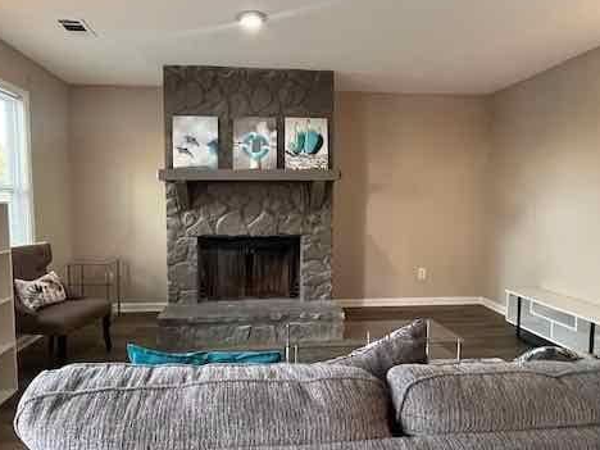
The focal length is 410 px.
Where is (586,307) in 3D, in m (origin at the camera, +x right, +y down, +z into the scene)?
(2.28, 0.66, 3.35)

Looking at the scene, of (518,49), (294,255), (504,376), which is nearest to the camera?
(504,376)

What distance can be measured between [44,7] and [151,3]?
691 mm

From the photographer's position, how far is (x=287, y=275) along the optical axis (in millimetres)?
4202

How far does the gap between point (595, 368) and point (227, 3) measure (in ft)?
8.40

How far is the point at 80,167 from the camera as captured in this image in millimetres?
4328

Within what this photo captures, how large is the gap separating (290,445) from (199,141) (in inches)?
133

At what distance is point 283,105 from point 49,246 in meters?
2.43

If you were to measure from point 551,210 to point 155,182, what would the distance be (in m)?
3.94

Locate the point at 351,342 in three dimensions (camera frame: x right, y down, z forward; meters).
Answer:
(0.35, 0.81, 2.84)

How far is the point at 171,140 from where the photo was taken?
381 cm

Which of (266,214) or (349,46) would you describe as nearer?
(349,46)

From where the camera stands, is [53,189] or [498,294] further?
[498,294]

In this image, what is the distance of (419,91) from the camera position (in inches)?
183

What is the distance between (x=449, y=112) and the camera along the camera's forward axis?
4.81 m

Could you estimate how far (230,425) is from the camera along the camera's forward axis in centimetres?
83

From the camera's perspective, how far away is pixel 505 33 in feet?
10.1

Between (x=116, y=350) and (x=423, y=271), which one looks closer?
(x=116, y=350)

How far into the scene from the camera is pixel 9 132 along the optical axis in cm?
336

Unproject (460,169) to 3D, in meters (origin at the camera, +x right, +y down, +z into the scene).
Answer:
(1.86, -0.63, 4.87)

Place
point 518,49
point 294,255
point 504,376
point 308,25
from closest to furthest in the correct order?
point 504,376 < point 308,25 < point 518,49 < point 294,255

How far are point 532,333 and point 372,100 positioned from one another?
9.32 ft

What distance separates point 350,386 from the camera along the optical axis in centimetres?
92
